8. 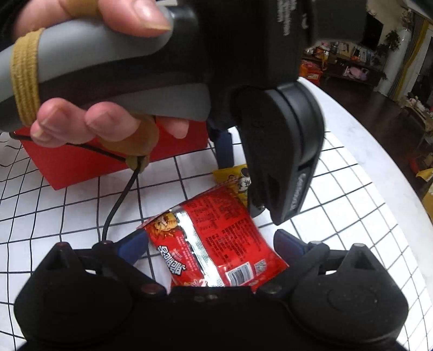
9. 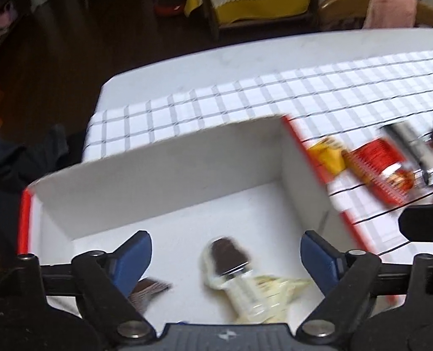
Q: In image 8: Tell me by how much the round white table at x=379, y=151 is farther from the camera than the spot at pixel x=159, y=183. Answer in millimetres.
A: 76
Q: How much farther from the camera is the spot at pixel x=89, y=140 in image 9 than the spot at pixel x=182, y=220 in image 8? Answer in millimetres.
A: 307
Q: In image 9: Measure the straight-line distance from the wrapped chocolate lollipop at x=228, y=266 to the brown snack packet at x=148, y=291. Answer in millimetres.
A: 80
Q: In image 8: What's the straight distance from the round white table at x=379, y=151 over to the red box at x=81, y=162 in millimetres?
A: 481
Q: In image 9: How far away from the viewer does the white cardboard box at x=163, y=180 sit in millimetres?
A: 324
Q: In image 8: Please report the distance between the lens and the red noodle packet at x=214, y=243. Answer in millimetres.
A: 145
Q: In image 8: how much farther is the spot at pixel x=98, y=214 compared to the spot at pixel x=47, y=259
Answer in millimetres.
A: 127
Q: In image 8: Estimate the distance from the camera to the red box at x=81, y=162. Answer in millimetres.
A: 181
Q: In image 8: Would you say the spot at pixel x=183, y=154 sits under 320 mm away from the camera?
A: yes
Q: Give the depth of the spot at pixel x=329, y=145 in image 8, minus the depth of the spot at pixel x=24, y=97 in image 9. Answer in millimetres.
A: -1589
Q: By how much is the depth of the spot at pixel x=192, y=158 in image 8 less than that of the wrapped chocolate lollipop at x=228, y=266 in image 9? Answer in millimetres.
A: 50
